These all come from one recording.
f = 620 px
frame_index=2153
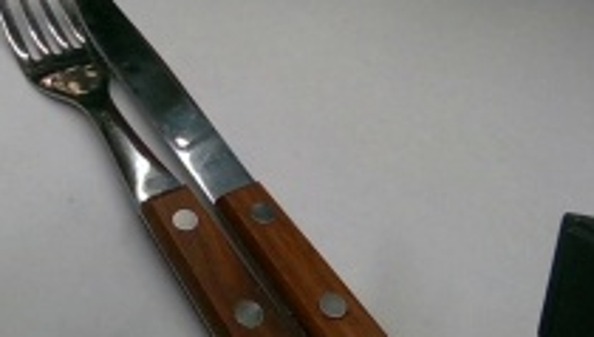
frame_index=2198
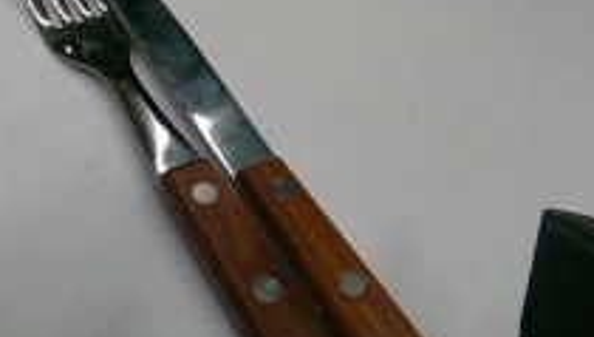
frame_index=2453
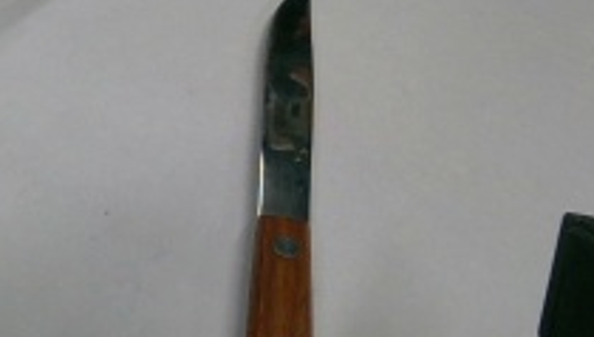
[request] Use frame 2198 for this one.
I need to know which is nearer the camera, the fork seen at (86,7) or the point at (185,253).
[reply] the point at (185,253)
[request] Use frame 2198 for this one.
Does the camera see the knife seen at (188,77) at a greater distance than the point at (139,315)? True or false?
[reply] true
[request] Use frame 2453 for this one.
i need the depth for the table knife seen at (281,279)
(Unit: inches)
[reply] 5.5 in
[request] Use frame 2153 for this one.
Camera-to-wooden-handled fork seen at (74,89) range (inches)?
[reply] 6.6 in
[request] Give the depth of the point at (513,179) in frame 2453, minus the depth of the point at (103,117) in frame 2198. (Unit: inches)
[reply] 1.3 in
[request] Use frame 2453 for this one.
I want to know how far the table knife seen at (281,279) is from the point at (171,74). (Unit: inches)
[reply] 3.2 in
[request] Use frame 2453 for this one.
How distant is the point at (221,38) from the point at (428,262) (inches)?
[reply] 3.9 in
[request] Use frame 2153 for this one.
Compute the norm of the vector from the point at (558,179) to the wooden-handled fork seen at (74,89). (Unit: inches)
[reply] 5.5 in
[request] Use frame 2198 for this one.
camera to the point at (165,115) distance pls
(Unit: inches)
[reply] 6.5 in
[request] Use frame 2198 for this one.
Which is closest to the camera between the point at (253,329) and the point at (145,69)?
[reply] the point at (253,329)
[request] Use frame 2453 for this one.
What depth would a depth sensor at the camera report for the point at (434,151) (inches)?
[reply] 7.6 in
